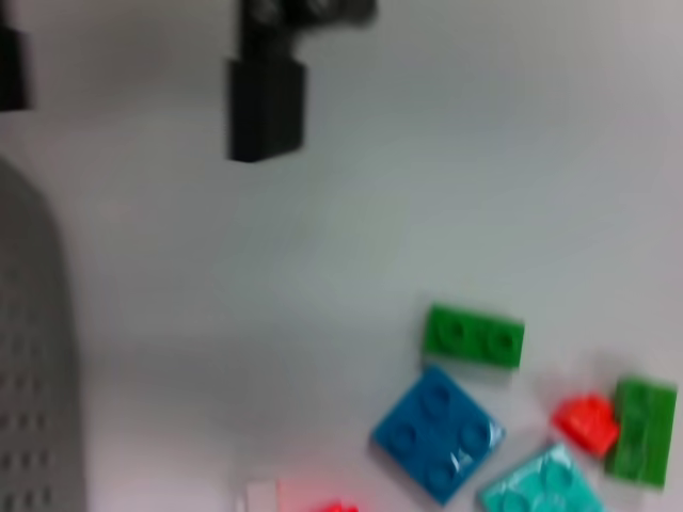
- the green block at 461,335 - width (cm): 1.5
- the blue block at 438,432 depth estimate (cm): 20.6
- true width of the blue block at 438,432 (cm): 3.1
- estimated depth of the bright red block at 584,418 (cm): 20.3
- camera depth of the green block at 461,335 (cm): 21.2
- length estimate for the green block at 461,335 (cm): 3.1
